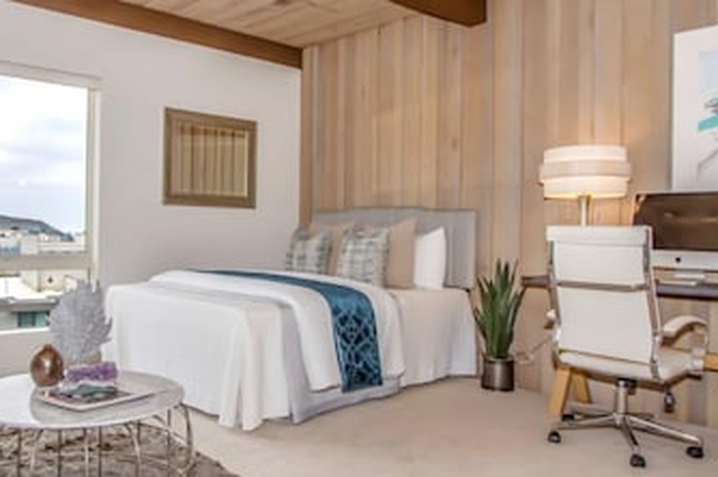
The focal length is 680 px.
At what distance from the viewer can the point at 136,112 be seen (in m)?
4.88

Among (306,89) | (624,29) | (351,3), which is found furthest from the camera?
(306,89)

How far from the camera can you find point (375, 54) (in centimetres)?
546

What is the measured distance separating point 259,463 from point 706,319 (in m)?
2.51

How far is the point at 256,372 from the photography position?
126 inches

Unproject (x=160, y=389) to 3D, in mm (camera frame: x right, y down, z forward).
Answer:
(-641, 487, 2094)

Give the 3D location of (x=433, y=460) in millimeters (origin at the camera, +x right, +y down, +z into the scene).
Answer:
(300, 950, 2962)

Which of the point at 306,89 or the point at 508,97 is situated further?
the point at 306,89

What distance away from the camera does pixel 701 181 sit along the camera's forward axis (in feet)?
12.6

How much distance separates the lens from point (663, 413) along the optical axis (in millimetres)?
3991

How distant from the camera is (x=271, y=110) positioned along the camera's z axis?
5866mm

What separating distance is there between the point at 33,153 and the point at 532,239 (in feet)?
11.1

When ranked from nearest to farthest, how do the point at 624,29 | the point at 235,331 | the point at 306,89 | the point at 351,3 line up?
the point at 235,331 < the point at 624,29 < the point at 351,3 < the point at 306,89

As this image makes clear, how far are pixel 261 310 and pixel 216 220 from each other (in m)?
2.37

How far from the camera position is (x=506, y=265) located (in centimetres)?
455

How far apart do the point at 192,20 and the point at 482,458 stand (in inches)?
152

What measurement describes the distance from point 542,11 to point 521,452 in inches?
108

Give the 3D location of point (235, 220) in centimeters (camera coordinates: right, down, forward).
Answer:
(-106, -15, 564)

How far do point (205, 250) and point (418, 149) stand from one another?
6.07 feet

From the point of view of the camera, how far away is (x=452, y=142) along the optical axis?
4919 millimetres

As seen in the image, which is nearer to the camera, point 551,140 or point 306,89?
point 551,140

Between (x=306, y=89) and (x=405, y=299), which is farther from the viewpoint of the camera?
(x=306, y=89)

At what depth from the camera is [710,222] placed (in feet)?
11.9
